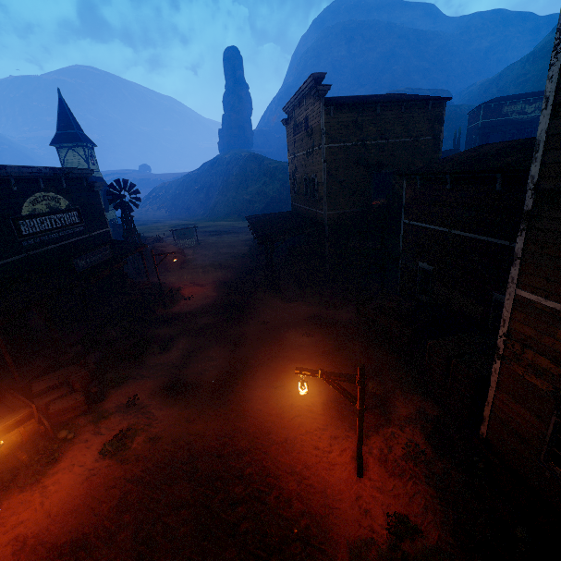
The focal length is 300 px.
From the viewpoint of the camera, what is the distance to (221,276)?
2480 cm

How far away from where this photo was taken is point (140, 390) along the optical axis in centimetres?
1169

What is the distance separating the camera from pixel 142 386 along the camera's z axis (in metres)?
11.9

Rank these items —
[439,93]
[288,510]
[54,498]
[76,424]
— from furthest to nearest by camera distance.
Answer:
[439,93] → [76,424] → [54,498] → [288,510]

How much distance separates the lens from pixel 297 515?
6923mm

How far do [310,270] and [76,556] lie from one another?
17331 mm

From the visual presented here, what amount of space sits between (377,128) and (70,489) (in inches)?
853

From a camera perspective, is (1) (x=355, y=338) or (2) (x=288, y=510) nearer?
(2) (x=288, y=510)

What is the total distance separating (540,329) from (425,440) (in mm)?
4507

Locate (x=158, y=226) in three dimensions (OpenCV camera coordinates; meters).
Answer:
(-24.56, -10.74, 59.43)

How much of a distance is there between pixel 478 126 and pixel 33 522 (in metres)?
56.4

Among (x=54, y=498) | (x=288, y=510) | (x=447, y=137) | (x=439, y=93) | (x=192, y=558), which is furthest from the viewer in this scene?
(x=439, y=93)

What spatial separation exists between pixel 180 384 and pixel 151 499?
4.63 meters

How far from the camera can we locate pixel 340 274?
21.0 meters

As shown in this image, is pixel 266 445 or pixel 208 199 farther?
pixel 208 199

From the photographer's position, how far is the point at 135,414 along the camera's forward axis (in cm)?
1048

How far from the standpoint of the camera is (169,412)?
34.2 feet

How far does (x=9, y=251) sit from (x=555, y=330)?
18726mm

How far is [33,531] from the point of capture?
7.04m

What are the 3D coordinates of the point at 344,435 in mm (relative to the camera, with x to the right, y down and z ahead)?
(1920, 4704, 8906)

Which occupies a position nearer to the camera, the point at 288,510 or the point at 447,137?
the point at 288,510

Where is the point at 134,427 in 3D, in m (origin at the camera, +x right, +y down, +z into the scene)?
(-4.94, 4.96, 9.91)

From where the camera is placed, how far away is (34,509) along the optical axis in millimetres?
7545
